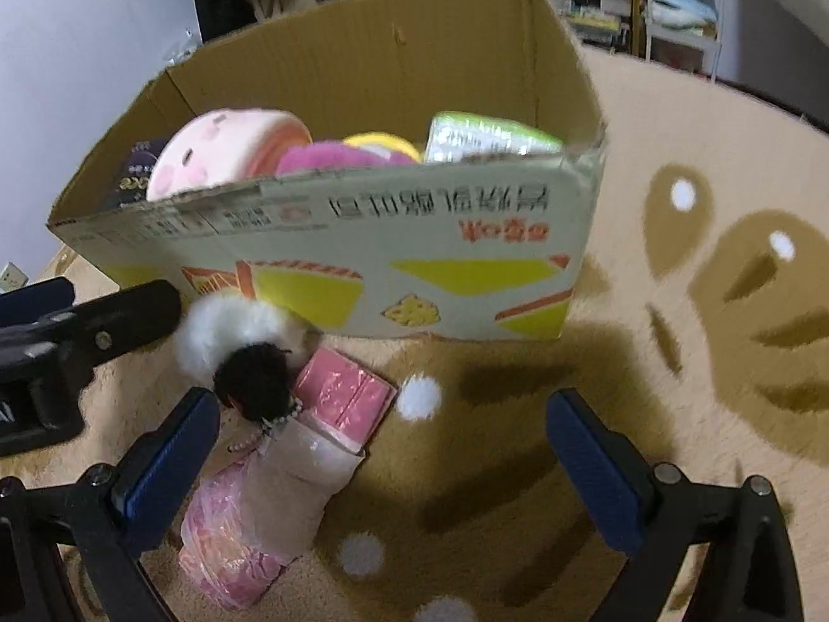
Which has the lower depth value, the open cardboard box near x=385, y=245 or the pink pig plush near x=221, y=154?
The closer one is the open cardboard box.

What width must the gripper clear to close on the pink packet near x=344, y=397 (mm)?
Looks like 28 millimeters.

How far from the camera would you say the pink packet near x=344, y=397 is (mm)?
152 millimeters or so.

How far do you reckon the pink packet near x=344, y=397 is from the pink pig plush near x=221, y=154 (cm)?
Roughly 10.8 centimeters in a straight line.

